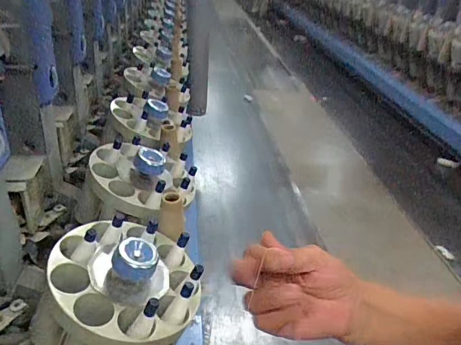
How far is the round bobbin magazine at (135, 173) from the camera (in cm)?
88.9
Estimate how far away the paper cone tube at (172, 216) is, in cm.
77.9
